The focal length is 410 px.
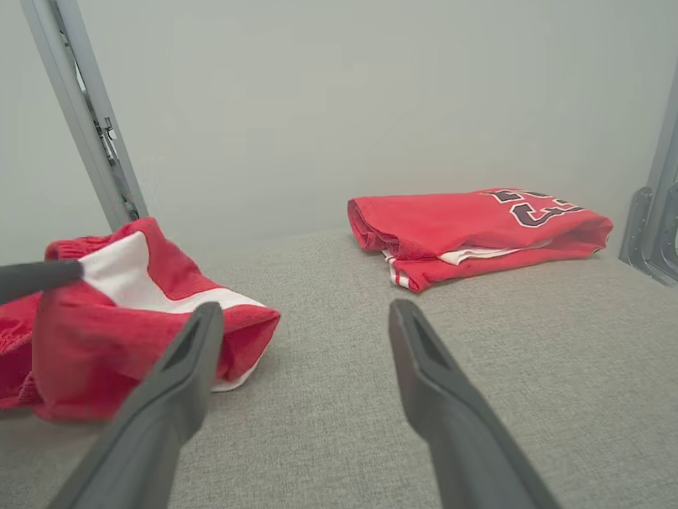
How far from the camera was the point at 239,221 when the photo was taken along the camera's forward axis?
755mm

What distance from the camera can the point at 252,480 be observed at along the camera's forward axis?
19.9 cm

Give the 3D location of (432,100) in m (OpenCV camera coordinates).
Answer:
(0.154, -0.256, 0.717)

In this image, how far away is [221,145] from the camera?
2.280 ft

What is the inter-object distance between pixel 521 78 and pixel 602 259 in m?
0.454

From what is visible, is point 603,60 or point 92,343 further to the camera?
point 603,60

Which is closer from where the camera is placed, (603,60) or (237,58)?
(237,58)

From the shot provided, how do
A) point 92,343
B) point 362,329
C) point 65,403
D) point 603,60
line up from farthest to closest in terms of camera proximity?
point 603,60
point 362,329
point 65,403
point 92,343

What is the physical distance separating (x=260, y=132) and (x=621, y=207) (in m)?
0.715

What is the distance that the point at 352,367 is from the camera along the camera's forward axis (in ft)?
0.871

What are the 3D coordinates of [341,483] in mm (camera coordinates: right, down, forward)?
(1, 111, 196)

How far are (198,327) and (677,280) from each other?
1.053 metres

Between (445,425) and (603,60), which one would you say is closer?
(445,425)

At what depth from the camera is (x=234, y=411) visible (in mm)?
236

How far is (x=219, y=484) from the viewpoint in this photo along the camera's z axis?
197mm

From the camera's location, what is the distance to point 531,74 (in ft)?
2.383

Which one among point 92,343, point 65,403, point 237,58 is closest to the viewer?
point 92,343

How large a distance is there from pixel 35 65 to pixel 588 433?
0.790 m

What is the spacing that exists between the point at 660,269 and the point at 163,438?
43.02 inches

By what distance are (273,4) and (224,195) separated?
30.5 centimetres

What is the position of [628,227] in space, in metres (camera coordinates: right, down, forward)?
(0.583, -0.054, 0.885)

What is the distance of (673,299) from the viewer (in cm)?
33.3

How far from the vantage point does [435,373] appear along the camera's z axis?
0.263 feet
